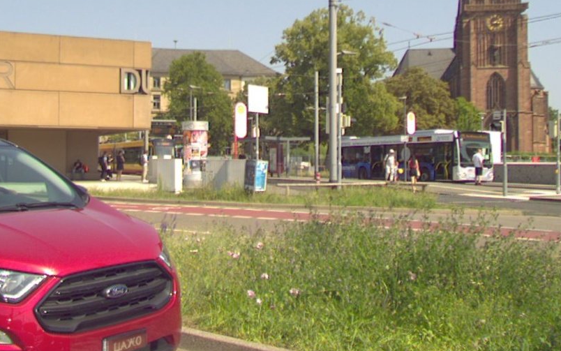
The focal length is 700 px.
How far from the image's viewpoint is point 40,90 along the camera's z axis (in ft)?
113

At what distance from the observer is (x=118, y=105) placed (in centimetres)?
3649

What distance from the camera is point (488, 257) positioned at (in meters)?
6.71

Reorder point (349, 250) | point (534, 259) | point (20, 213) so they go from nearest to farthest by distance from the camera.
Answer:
point (20, 213)
point (534, 259)
point (349, 250)

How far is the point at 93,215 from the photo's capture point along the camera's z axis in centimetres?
406

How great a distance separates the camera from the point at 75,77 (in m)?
35.3

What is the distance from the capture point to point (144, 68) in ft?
122

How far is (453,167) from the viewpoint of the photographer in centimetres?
3868

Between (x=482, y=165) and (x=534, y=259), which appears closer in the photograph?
(x=534, y=259)

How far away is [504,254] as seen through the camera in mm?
6788

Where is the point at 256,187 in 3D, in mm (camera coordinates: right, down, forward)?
(-764, 333, 20436)

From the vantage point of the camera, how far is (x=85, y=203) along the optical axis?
177 inches

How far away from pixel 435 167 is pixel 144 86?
16.5m

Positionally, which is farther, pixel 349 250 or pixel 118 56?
pixel 118 56

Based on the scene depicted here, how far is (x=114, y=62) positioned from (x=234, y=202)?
19046 millimetres

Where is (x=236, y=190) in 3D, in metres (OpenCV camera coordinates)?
(-1.41, 0.43, 21.49)

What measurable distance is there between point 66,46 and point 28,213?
3351cm

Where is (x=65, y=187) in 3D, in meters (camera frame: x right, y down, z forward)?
(-1.48, 0.08, 4.66)

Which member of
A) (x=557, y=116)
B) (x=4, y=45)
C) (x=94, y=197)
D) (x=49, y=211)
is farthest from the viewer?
(x=4, y=45)

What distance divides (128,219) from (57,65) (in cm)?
3303

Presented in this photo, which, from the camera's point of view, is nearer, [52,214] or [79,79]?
[52,214]

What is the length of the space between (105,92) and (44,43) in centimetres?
400

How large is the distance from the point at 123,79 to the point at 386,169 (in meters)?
14.8
